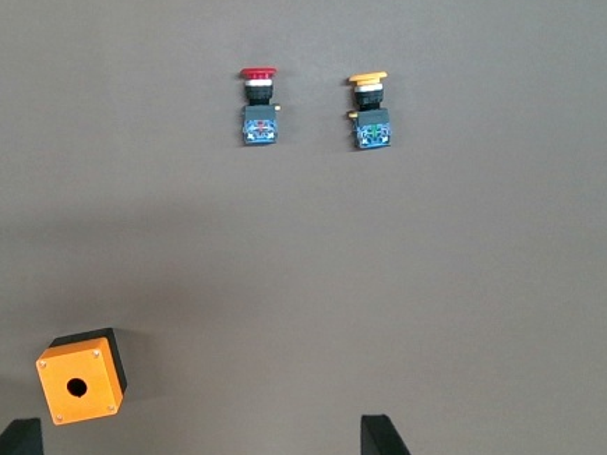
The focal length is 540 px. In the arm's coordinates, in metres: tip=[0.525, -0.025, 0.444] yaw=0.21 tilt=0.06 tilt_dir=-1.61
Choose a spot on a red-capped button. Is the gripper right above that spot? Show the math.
Red-capped button: pixel (251, 73)
Going straight down, the gripper lands at: (229, 214)
Offset right in the image ≈ 0.025 m
Offset up in the image ≈ 0.149 m
Image right, in the arm's axes = (cos(yaw), sin(yaw)) = (cos(0.21), sin(0.21)) = (0.978, 0.208)
Image up, in the arm's axes = (-sin(yaw), cos(yaw)) = (-0.208, 0.978)
Move = offset right * image right + offset up * image up = 0.025 * (0.978, 0.208) + 0.149 * (-0.208, 0.978) = (-0.007, 0.151) m
New position = tip + move = (0.525, -0.025) + (-0.007, 0.151) = (0.518, 0.126) m
Distance to move = sqrt((-0.007)^2 + 0.151^2) = 0.151 m
Lined up (within 0.02 m)? 0.151 >= 0.02, so no
